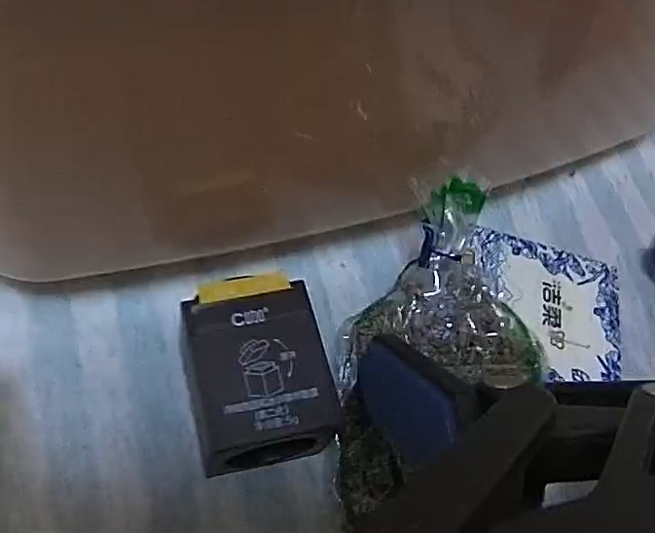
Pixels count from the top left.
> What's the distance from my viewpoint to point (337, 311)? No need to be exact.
212 mm
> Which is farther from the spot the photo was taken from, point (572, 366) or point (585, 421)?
Point (572, 366)
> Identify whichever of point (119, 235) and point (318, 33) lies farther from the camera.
Point (119, 235)
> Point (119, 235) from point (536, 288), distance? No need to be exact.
118 mm
